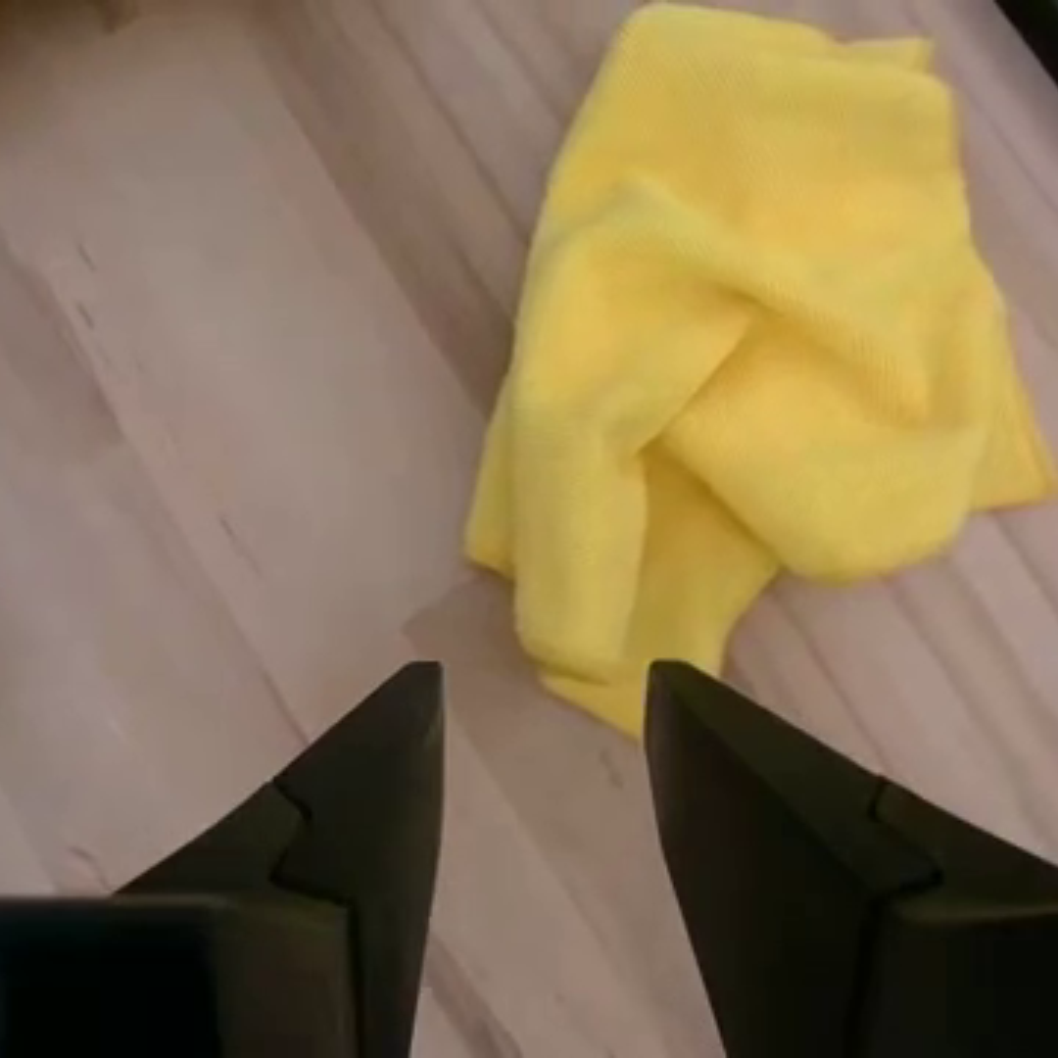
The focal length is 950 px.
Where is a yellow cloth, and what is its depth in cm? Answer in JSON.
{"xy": [771, 351], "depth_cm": 31.9}
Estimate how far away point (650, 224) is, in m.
0.310
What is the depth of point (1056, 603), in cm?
35.2
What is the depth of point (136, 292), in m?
0.336
